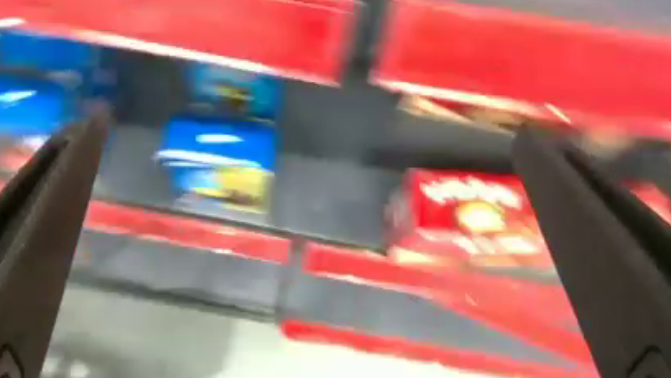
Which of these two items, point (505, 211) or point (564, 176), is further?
point (505, 211)

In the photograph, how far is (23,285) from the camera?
0.265 ft

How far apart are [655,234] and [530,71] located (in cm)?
13.6

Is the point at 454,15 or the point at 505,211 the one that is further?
the point at 505,211

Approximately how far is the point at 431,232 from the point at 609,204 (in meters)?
0.388

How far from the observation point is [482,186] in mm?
501

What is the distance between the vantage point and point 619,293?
0.310 ft

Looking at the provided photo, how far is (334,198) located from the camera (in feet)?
1.944

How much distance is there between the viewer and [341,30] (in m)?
0.211

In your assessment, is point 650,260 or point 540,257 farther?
point 540,257

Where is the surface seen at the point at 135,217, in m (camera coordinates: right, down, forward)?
(-0.214, 0.031, 0.558)

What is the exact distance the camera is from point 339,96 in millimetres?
629

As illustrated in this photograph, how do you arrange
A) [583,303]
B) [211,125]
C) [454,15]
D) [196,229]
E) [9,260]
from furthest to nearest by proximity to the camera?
[196,229] > [211,125] > [454,15] > [583,303] > [9,260]

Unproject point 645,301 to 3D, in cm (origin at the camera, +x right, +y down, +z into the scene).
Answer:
(4.6, 1.7, 8.7)

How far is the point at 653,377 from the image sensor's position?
0.286 feet

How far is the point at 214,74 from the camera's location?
20.51 inches

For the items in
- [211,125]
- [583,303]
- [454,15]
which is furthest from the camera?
[211,125]

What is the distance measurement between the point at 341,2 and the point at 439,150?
0.436 m

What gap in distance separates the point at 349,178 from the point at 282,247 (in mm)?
106

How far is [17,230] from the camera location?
0.085 metres

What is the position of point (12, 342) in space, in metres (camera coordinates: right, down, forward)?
(-0.048, 0.023, 0.077)

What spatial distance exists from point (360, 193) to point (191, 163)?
0.205 m

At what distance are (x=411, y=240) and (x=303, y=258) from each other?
0.441 ft
